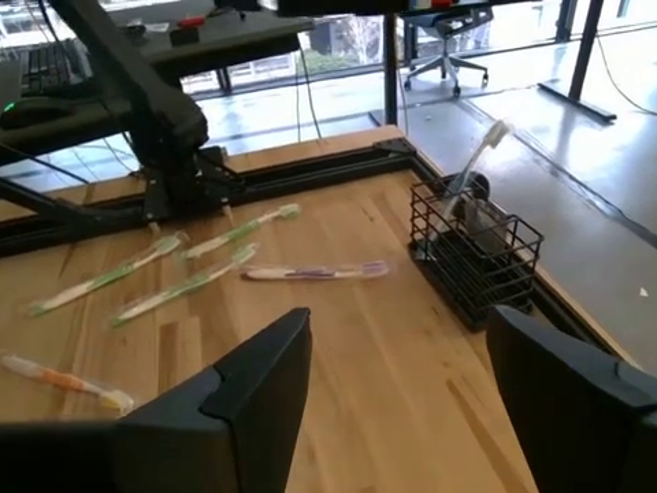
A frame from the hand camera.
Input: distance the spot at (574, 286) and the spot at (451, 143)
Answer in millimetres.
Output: 1369 millimetres
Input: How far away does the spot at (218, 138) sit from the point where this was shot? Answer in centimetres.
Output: 304.5 centimetres
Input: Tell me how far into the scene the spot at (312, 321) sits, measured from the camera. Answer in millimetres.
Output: 504 millimetres
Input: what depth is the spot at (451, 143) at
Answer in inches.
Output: 108.3 inches
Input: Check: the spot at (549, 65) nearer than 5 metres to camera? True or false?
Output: true
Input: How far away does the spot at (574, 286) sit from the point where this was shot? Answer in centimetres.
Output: 166.6 centimetres
